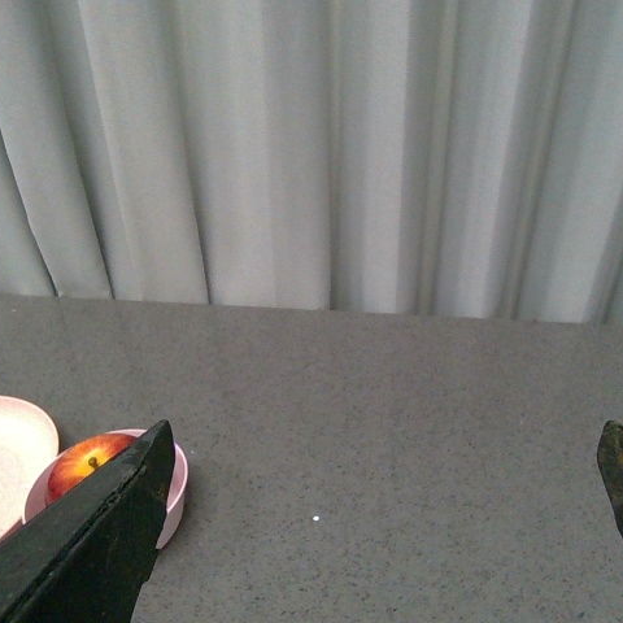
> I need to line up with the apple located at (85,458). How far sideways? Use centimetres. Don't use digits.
left by twenty centimetres
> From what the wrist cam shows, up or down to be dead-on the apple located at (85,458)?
down
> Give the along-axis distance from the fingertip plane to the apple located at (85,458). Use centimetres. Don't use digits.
twenty-one centimetres
